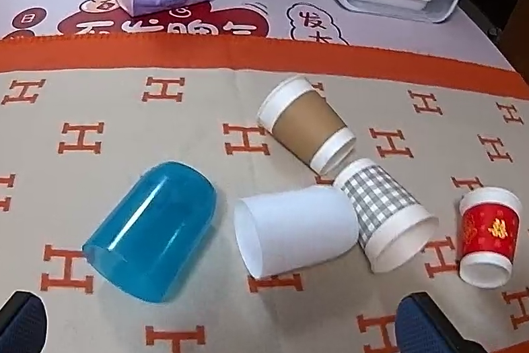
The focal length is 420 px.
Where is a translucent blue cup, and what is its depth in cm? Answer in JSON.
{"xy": [149, 240], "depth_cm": 29.5}
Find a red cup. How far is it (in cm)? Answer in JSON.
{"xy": [489, 209], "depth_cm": 32.5}
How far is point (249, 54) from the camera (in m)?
0.526
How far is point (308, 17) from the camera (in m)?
0.610
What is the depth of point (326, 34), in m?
0.584
